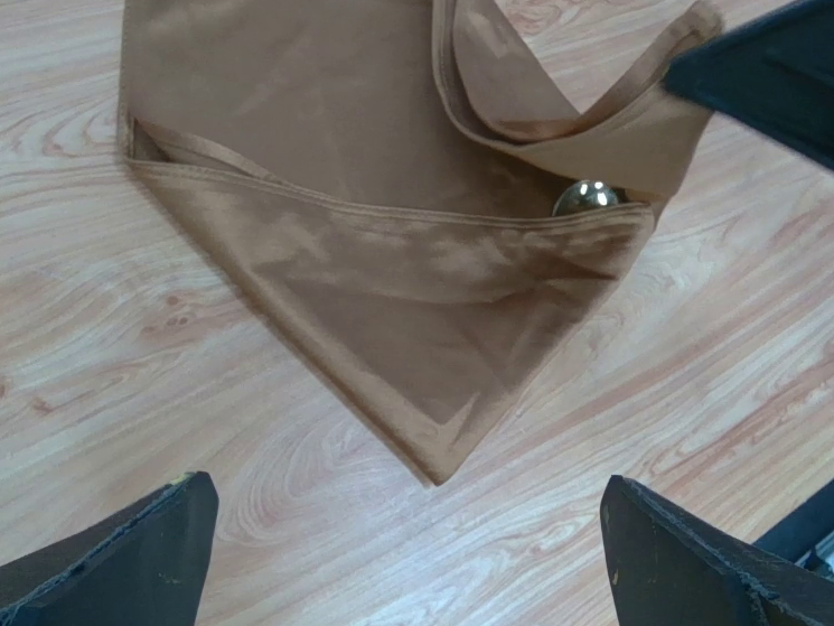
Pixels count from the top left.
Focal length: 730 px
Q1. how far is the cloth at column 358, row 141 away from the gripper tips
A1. 30.9 centimeters

